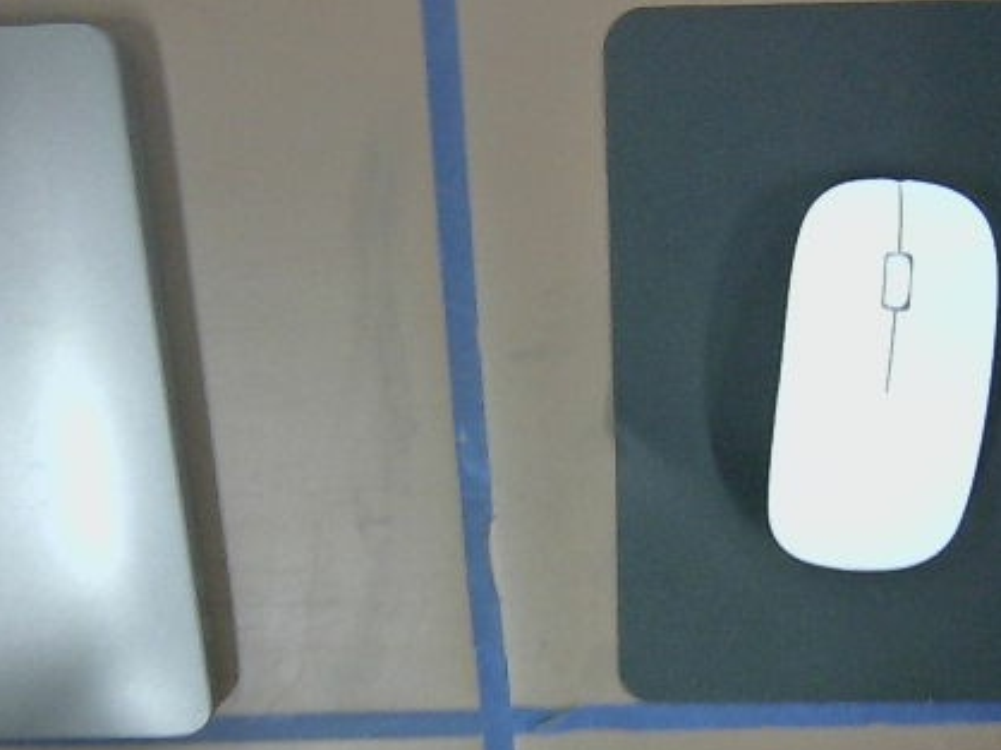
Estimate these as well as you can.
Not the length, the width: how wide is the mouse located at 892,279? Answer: It's about 57 mm across.
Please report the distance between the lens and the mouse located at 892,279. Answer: 302 mm or so.
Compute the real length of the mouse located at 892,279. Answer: Around 113 mm long.
